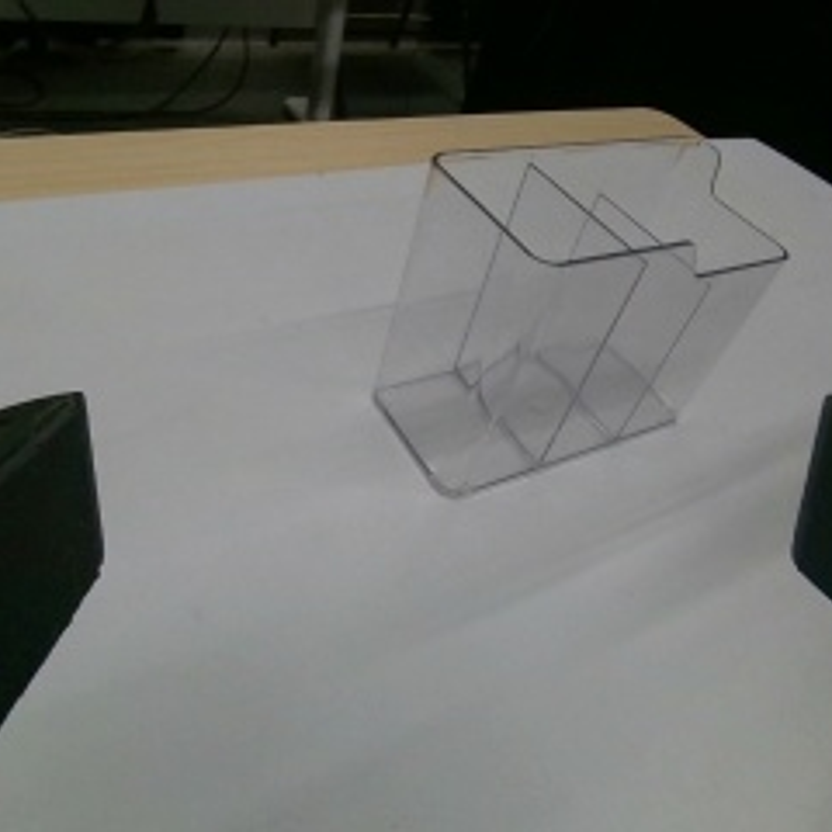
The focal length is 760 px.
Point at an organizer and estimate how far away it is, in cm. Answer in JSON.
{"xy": [591, 272], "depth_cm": 21.2}
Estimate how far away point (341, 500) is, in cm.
26.0
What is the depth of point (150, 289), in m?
0.318
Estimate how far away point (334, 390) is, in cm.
29.8
